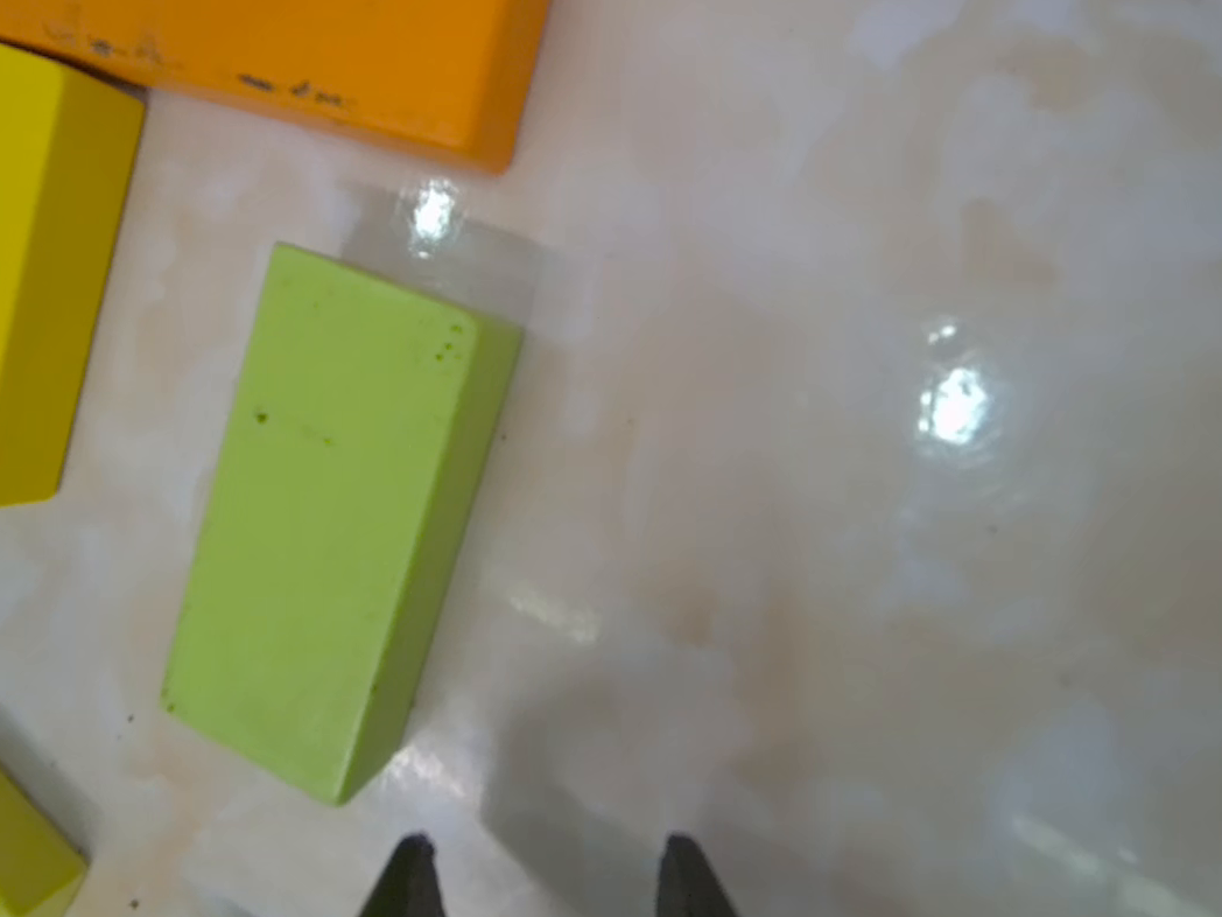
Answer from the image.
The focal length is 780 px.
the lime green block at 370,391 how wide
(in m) 0.03
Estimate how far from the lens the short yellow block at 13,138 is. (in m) 0.11
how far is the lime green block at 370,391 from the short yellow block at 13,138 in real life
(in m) 0.06
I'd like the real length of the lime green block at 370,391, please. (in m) 0.06
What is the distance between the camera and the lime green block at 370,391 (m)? 0.09
